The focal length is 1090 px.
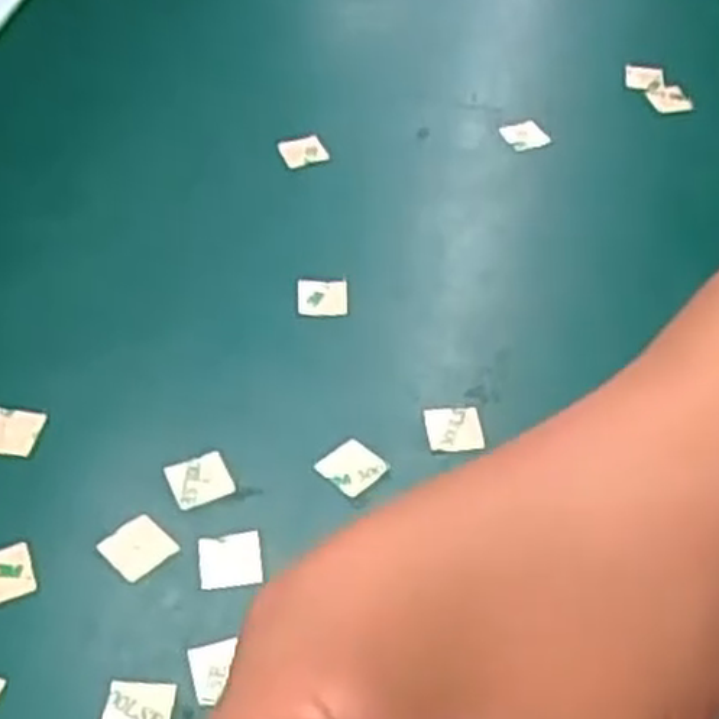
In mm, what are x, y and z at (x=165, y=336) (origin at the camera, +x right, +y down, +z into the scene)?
(-58, -7, 338)

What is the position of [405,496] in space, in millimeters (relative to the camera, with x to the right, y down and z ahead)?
(9, 26, 206)

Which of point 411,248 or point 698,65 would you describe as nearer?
point 411,248

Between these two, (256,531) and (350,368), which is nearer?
(256,531)

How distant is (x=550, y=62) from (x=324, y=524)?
242 mm

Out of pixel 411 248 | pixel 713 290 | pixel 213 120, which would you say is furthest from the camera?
pixel 213 120

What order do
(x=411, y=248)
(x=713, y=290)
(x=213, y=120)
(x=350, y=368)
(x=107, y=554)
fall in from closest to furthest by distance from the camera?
(x=713, y=290), (x=107, y=554), (x=350, y=368), (x=411, y=248), (x=213, y=120)

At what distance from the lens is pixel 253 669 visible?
0.19 meters

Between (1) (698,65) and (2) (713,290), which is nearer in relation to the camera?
(2) (713,290)

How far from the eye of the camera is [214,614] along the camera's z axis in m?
0.27

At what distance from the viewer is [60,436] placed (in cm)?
31.1

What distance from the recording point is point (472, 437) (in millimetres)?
309

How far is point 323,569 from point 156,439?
12.5 centimetres

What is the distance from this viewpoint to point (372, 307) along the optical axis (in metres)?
0.35

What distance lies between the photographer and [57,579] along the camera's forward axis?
0.912 feet

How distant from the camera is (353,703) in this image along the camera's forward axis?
0.18 m

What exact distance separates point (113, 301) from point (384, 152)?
11.9 centimetres

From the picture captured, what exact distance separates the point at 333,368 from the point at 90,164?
12.9 centimetres

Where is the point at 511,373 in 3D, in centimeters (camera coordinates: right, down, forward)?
(4.6, 0.4, 32.5)

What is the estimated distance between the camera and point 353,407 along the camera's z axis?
1.036 feet

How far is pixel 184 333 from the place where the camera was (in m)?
0.34

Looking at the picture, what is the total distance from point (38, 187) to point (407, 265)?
129 millimetres

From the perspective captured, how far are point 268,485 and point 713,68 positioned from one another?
26.8 centimetres
